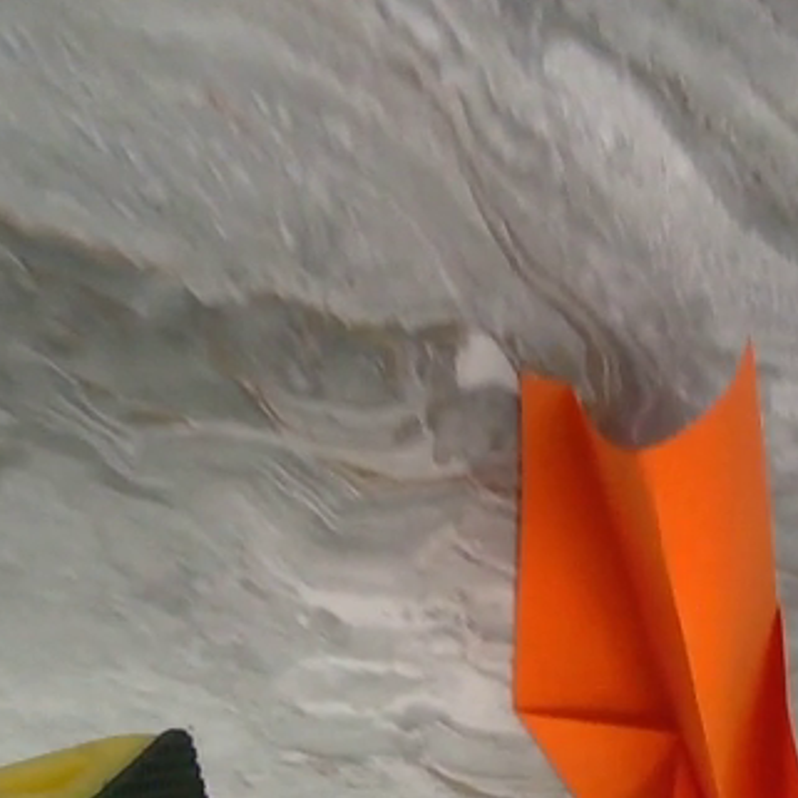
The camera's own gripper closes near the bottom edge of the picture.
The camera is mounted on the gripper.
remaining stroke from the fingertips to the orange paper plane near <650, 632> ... 0.152 meters.
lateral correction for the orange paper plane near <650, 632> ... Right.
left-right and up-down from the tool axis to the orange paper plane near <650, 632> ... 0.025 meters right, 0.099 meters down.
